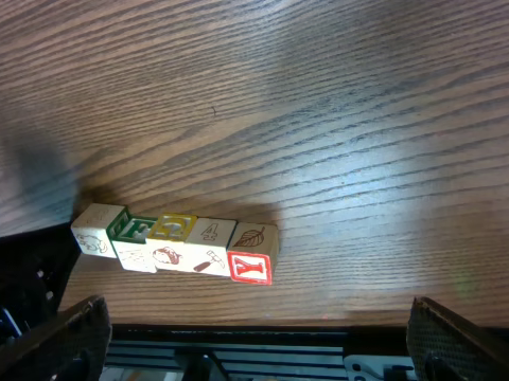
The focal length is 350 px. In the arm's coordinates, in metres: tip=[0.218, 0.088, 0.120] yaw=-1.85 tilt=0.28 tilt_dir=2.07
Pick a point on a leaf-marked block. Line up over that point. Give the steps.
Leaf-marked block: pixel (253, 243)
Where the gripper would land: (303, 121)
Offset right in the image: about -0.026 m
Offset up in the image: about -0.083 m
Image right, in the arm's axes = (cos(yaw), sin(yaw)) = (cos(-1.85), sin(-1.85)) = (-0.276, -0.961)
Image up, in the arm's axes = (-sin(yaw), cos(yaw)) = (0.961, -0.276)
Move = offset right * image right + offset up * image up = -0.026 * (-0.276, -0.961) + (-0.083) * (0.961, -0.276) = (-0.073, 0.048) m
New position = tip + move = (0.218, 0.088) + (-0.073, 0.048) = (0.145, 0.136) m
Distance to move = sqrt((-0.073)^2 + 0.048^2) = 0.087 m
Lined up before moving (within 0.02 m)? 0.087 >= 0.02, so no
